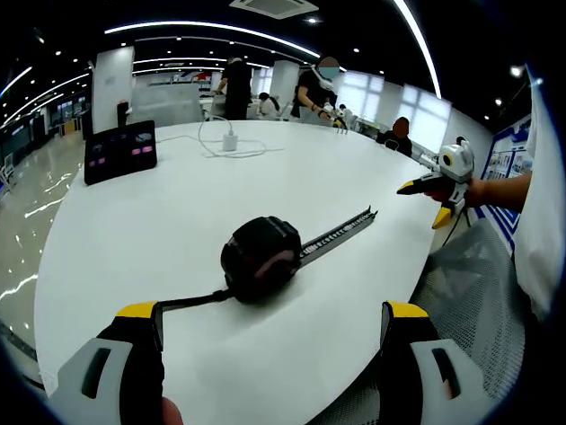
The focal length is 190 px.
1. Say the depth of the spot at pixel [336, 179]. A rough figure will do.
0.54m
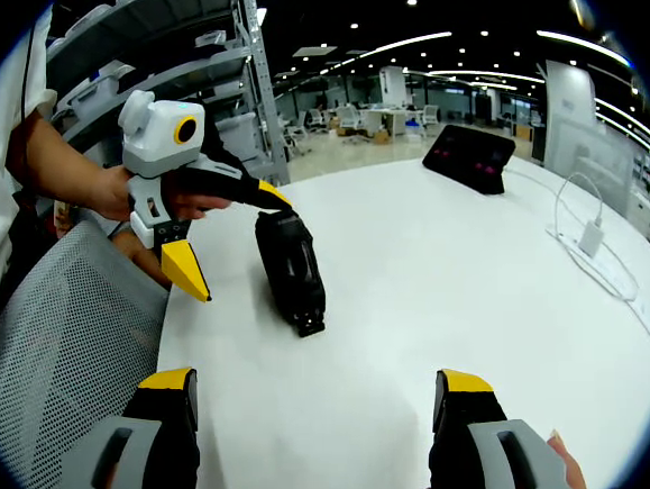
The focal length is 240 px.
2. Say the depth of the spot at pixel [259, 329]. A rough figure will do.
0.20m
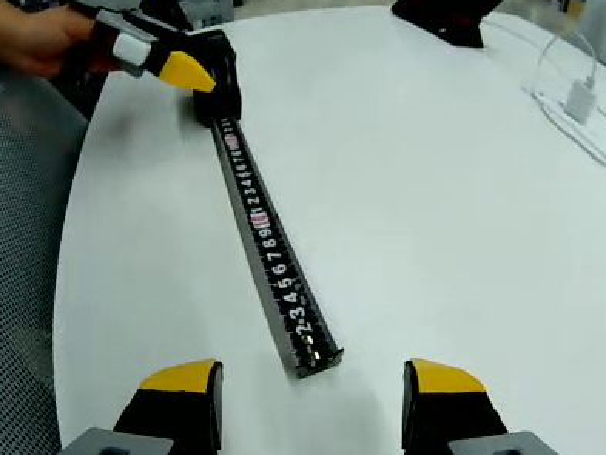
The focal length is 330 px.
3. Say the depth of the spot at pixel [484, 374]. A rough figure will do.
0.15m
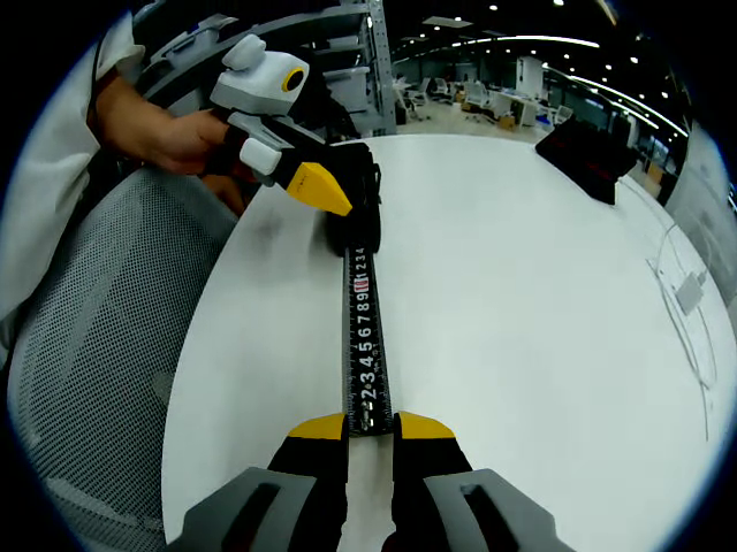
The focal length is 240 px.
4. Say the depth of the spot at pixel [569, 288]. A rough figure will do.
0.16m
